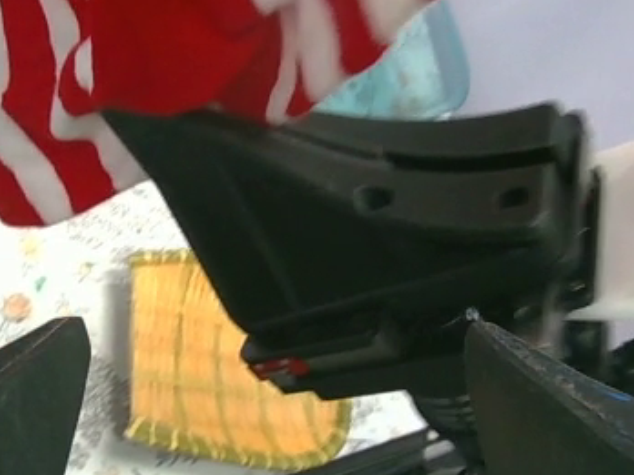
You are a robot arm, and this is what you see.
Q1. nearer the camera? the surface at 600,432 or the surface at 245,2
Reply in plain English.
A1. The surface at 600,432 is in front.

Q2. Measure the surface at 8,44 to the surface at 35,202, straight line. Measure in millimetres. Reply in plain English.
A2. About 50mm apart.

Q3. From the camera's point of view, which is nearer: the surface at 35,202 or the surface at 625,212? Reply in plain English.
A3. It looks like the surface at 625,212 is nearer.

